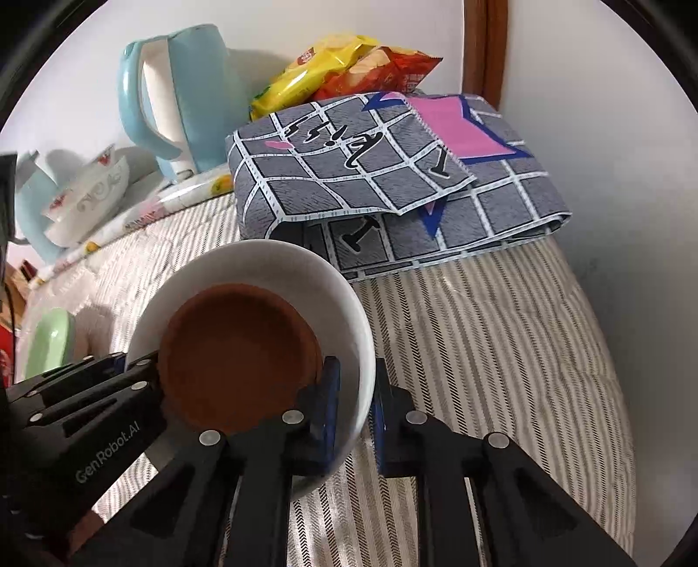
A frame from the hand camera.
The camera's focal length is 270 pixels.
the brown bowl near [238, 356] depth value:
4.5 inches
the brown bowl near [238, 356]–the folded grey checked cloth near [393, 183] distance:
6.0 inches
sensor-to-folded grey checked cloth near [393, 183] distance:
7.2 inches
greater camera distance (the point at [371, 130], the point at [432, 418]):
The point at [371, 130]
